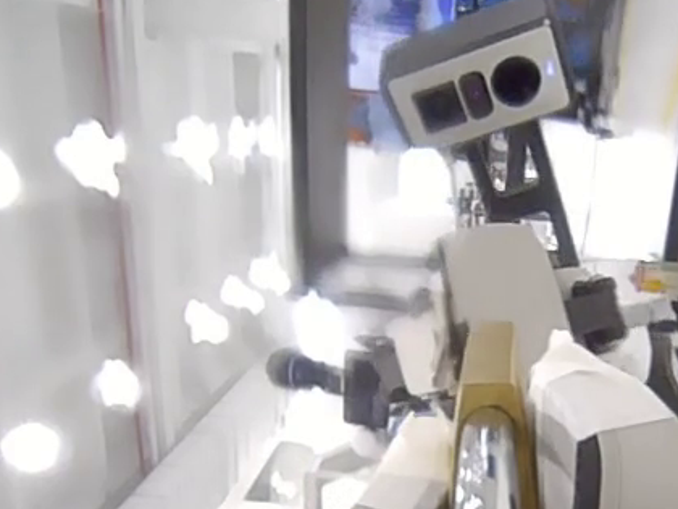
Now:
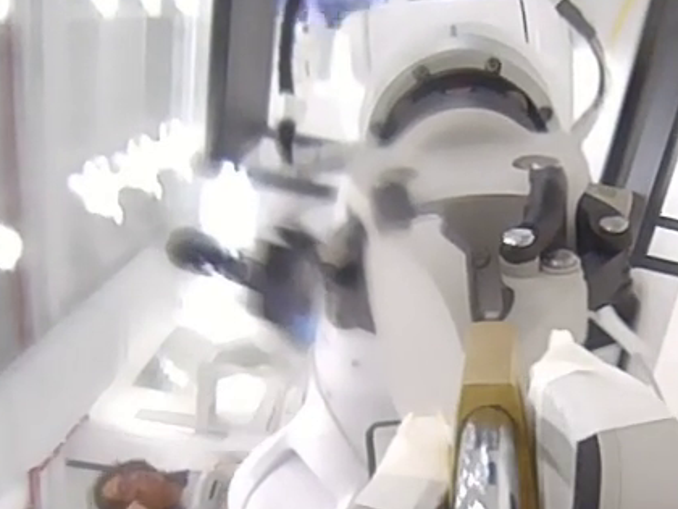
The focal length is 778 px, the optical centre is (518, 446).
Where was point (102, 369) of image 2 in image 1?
[215, 487]
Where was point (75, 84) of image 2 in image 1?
[175, 231]
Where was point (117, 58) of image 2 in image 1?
[213, 205]
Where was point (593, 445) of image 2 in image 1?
moved
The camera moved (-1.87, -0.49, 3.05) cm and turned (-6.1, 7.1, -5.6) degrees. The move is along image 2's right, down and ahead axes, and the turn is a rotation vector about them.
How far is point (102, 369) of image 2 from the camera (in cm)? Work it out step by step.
Match in image 1: (215, 487)
Lens distortion: small
With the camera's turn undone = (215, 487) rotated by (6.1, -7.1, 5.6) degrees = (98, 368)
Disparity in x = 98 - 102 = -4 px, too small to triangulate
Depth ≈ 557.8 cm
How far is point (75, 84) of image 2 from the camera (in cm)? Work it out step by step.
Match in image 1: (175, 231)
Lens distortion: too large to triangulate
Depth ≈ 482.2 cm
